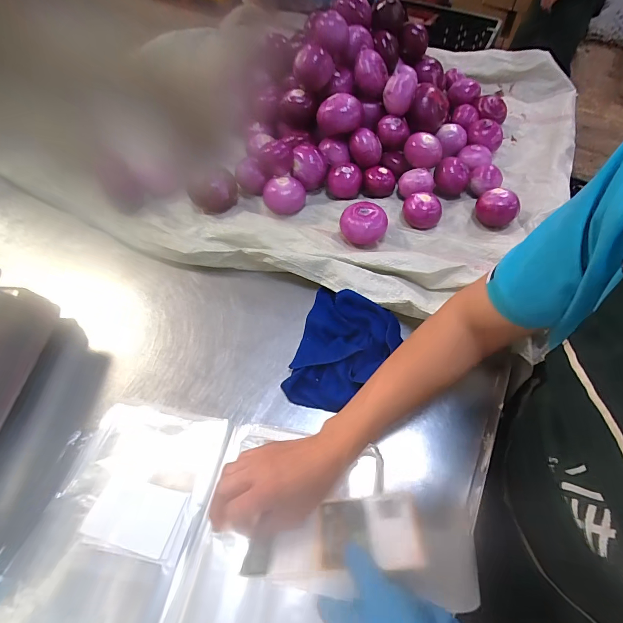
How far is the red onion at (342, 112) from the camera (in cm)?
67.3
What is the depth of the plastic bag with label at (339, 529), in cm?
33.6
